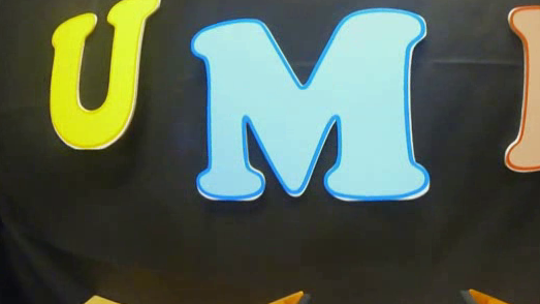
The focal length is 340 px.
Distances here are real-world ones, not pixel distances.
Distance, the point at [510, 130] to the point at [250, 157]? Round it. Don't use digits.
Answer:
thirty-nine centimetres
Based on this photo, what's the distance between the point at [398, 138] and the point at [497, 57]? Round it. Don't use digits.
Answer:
twenty centimetres
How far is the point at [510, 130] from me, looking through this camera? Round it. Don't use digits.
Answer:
thirty-eight centimetres
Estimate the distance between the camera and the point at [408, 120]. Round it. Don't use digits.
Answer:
forty centimetres
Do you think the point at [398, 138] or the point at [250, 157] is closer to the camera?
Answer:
the point at [398, 138]
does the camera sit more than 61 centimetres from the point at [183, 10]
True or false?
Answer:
false
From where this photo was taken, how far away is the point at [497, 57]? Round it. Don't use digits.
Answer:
thirty-six centimetres
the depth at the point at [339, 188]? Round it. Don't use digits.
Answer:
forty-five centimetres
